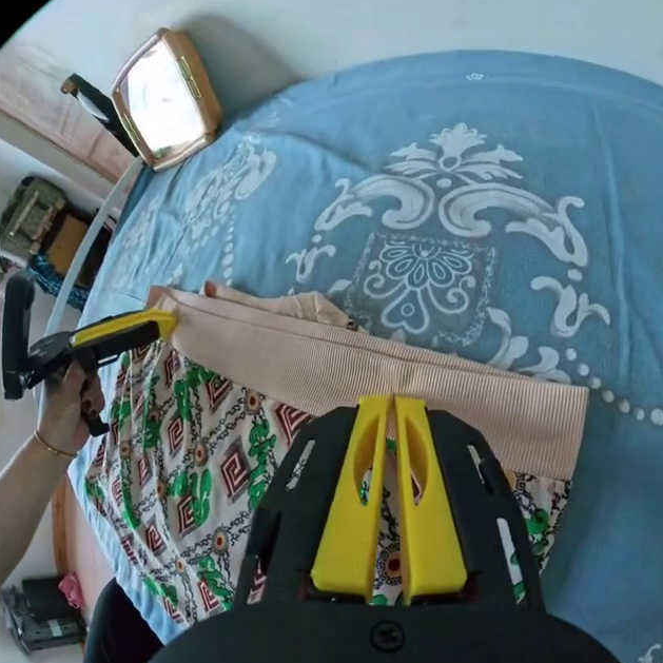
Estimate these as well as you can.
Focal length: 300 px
Need depth of the surface at (254, 271) from the camera. Round it.
Approximately 37 centimeters
Depth of the surface at (172, 292) from the viewer? Round it.
Approximately 44 centimeters
In this picture, how far from the camera is the surface at (544, 254)? Round it.
Approximately 20 centimeters
Work out which of the surface at (476, 333) and the surface at (366, 227) is closer to the camera.
The surface at (476, 333)
If I'm looking through this camera, how far away is the surface at (365, 270)? Round it.
Approximately 28 centimeters
